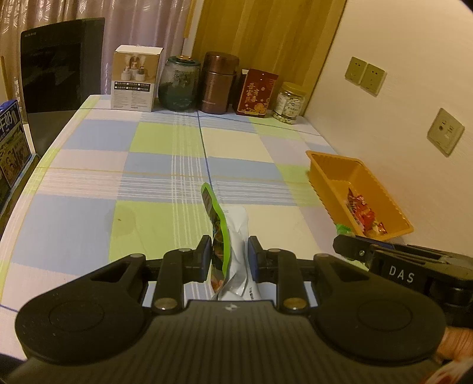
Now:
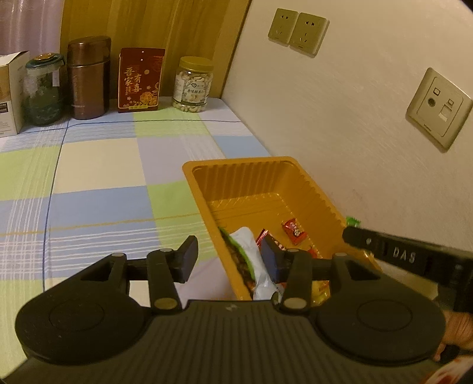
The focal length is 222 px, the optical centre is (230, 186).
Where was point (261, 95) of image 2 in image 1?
[337, 118]
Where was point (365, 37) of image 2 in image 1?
[407, 86]
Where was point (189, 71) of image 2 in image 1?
[289, 93]
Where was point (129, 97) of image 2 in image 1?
[246, 105]
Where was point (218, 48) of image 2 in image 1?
[306, 78]
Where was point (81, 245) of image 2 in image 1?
[242, 188]
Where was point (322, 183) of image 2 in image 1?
[377, 178]
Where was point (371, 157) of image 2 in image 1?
[407, 161]
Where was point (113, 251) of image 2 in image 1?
[264, 194]
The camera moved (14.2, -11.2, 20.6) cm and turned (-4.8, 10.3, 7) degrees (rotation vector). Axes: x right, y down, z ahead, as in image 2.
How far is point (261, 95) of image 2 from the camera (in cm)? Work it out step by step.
Same point in image 1: (337, 118)
Lens distortion: too large to triangulate
Estimated depth ≈ 52.3 cm
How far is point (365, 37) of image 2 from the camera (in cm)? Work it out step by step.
Same point in image 1: (407, 86)
Lens distortion: too large to triangulate
Estimated depth ≈ 25.3 cm
